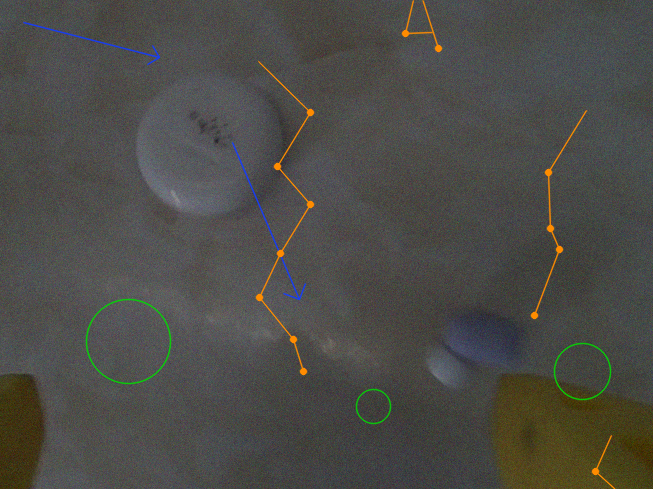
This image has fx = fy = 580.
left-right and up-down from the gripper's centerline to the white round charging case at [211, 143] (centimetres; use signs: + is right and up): [-1.7, 0.3]
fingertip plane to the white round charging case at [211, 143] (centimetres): 10.7
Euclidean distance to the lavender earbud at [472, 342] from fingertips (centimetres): 9.3
